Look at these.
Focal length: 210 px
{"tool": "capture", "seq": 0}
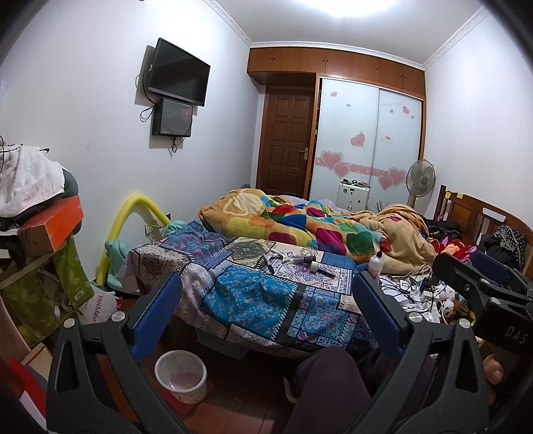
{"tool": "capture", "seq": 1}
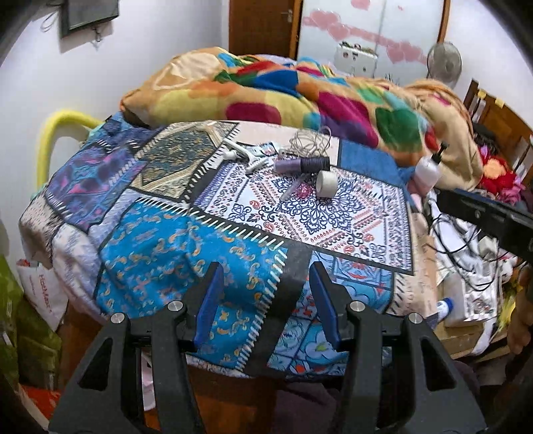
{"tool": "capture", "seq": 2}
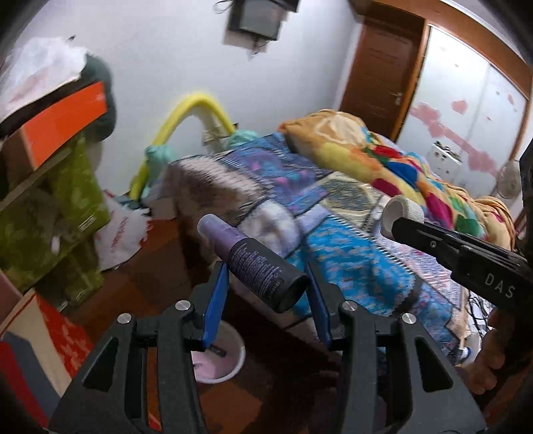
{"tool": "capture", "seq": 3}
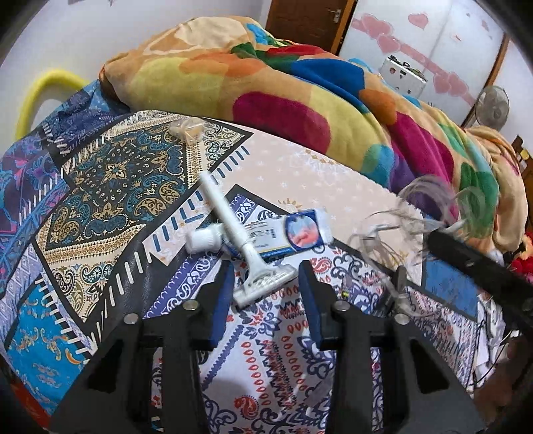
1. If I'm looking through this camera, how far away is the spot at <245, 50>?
The distance between the lens and the spot at <245, 50> is 0.31 meters.
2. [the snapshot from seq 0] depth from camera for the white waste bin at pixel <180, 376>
The range from the camera to the white waste bin at pixel <180, 376> is 0.59 meters.
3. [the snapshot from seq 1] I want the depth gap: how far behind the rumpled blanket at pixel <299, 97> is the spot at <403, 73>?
Relative to the camera, the spot at <403, 73> is deeper than the rumpled blanket at pixel <299, 97> by 0.93 meters.
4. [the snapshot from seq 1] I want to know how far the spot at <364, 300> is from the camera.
The spot at <364, 300> lies at roughly 0.21 meters from the camera.
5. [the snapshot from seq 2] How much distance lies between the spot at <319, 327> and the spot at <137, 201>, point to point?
A straight line from the spot at <319, 327> to the spot at <137, 201> would be 1.13 meters long.
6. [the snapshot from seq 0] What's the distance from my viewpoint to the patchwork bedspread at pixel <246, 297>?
Looking through the camera, the patchwork bedspread at pixel <246, 297> is about 0.62 meters away.
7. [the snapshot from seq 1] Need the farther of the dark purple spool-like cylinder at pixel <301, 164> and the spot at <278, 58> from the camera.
Checking the dark purple spool-like cylinder at pixel <301, 164> against the spot at <278, 58>, the farther from the camera turns out to be the spot at <278, 58>.
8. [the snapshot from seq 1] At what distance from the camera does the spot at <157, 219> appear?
The camera sees the spot at <157, 219> at a depth of 0.26 meters.
